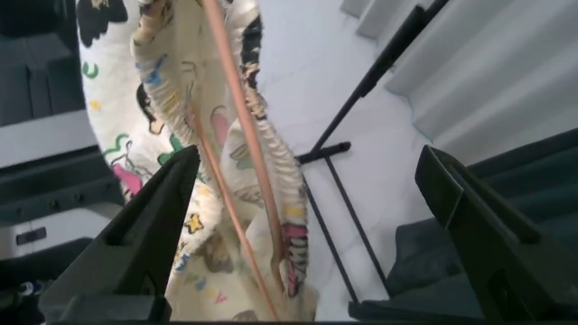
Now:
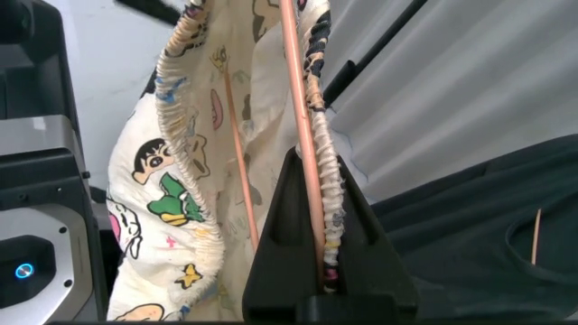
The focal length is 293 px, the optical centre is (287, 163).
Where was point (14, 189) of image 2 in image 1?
[68, 187]
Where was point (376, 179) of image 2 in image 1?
[442, 144]
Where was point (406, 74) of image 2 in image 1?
[482, 17]
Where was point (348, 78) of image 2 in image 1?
[416, 26]
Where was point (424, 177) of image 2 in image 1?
[504, 139]
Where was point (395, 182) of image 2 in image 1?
[466, 147]
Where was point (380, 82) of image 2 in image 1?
[448, 31]
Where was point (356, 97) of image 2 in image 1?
[417, 52]
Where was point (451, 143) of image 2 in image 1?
[542, 97]
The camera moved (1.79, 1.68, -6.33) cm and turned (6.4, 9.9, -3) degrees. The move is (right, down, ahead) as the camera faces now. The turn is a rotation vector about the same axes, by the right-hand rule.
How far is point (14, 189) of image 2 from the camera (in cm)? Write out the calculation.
Same point in image 1: (68, 187)
Lens distortion: too large to triangulate
Depth by eye ≈ 34.2 cm
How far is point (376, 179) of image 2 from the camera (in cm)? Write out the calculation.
Same point in image 1: (442, 144)
Lens distortion: small
With the camera's turn undone = (442, 144) rotated by (-6.4, -9.9, 3) degrees = (382, 183)
Shift in x = 382 - 376 = 6 px, too small to triangulate
Depth by eye ≈ 146.0 cm
